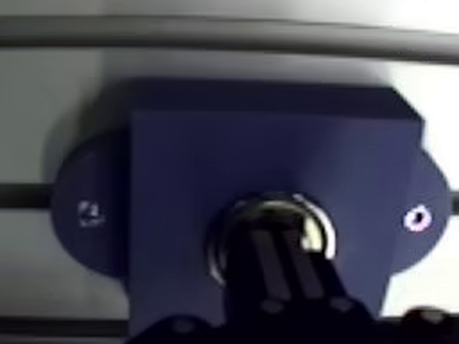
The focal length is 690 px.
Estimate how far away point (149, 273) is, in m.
0.185
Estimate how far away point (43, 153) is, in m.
0.194
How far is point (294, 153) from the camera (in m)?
0.171
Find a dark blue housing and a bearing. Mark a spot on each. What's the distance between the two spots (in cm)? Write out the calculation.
Dark blue housing: at (266, 153), depth: about 17.1 cm
Bearing: at (307, 219), depth: about 17.5 cm
Difference across the image: about 2.0 cm
Depth difference = 17.5 - 17.1 = 0.4 cm
Straight-line distance = sqrt(difference across the image^2 + depth difference^2) = sqrt(2.0^2 + 0.4^2) = 2.0 cm
